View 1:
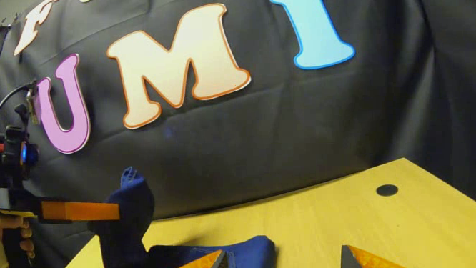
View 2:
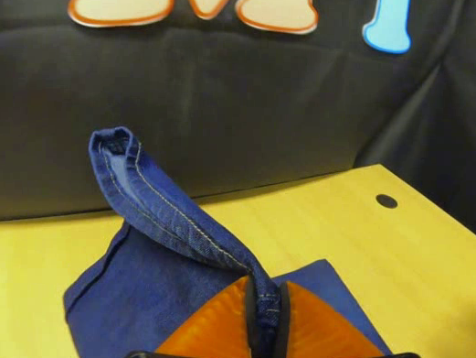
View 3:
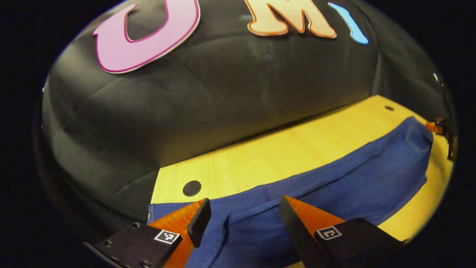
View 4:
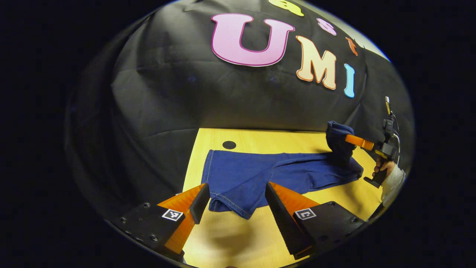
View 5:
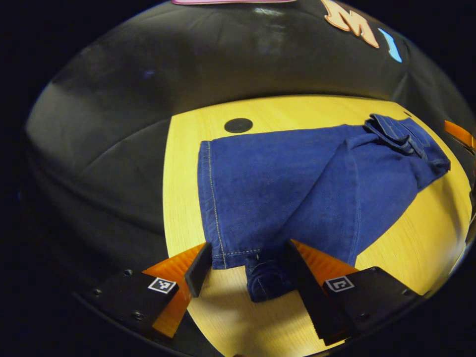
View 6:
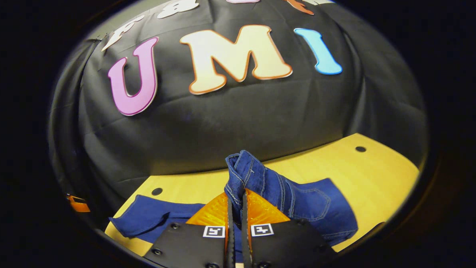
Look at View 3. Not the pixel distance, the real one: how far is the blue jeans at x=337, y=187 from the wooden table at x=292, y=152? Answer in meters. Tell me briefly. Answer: About 0.162 metres.
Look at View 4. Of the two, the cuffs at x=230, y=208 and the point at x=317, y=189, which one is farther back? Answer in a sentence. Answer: It would be the point at x=317, y=189.
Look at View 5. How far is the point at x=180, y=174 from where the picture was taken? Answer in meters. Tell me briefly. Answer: Depth: 0.216 metres.
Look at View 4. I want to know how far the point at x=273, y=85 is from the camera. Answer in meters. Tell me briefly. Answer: Approximately 0.433 metres.
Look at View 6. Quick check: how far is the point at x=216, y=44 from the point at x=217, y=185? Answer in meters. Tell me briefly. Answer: Best guess: 0.715 metres.
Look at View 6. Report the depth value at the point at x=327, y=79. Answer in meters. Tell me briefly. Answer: About 0.476 metres.
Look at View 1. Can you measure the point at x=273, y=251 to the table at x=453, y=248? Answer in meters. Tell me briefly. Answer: About 0.341 metres, straight-line.
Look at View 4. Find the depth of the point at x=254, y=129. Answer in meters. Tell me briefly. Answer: Somewhere near 0.586 metres.
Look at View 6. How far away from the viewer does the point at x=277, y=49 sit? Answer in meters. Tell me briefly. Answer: Maybe 0.421 metres.
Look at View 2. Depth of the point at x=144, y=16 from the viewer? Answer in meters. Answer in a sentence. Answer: That's 0.278 metres.
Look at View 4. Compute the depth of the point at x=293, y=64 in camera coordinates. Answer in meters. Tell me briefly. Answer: Depth: 0.374 metres.
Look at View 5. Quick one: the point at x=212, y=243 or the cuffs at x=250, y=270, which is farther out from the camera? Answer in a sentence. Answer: The point at x=212, y=243 is the more distant one.
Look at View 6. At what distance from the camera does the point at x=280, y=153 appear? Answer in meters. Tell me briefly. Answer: Around 0.653 metres.
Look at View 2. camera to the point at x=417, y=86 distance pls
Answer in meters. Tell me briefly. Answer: Somewhere near 0.690 metres.
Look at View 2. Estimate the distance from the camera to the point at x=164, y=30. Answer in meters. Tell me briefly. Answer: Somewhere near 0.302 metres.
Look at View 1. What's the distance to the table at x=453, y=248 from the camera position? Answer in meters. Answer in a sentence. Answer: Its depth is about 0.194 metres.
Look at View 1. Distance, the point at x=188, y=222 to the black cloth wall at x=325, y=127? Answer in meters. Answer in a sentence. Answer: I'd say 0.528 metres.
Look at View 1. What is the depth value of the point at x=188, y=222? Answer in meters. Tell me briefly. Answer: Around 0.663 metres.
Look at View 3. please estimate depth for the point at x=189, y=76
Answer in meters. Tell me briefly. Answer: Depth: 0.276 metres.
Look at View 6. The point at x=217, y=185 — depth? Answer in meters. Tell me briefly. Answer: Close to 0.548 metres.
